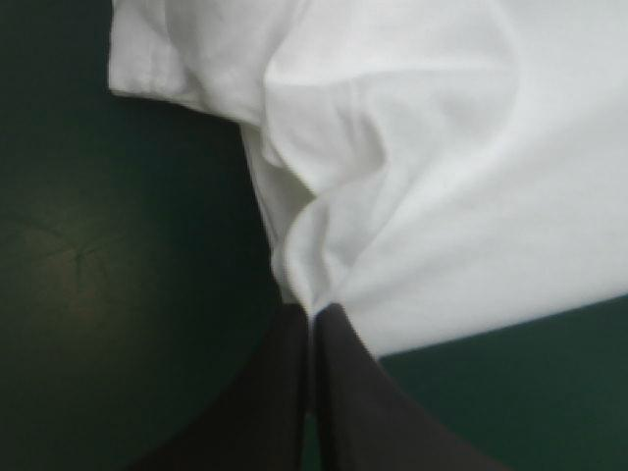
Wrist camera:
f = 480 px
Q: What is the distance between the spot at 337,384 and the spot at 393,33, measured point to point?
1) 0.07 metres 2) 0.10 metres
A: 2
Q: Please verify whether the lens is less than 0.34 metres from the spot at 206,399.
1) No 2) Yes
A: 2
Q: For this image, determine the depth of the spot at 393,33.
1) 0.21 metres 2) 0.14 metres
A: 2
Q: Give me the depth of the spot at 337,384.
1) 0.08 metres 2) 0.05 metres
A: 1
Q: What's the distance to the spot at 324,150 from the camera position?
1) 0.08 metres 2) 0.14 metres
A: 2
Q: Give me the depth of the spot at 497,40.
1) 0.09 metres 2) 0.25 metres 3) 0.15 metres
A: 3
